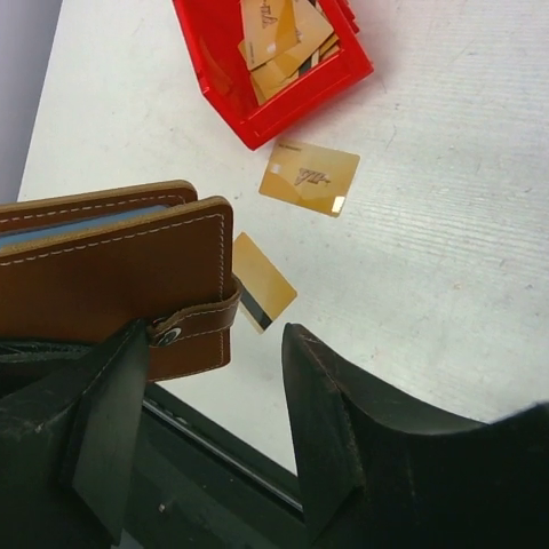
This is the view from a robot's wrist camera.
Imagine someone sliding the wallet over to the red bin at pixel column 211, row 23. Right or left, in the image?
right
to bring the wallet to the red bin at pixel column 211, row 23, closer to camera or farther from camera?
farther
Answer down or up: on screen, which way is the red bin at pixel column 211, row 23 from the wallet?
up
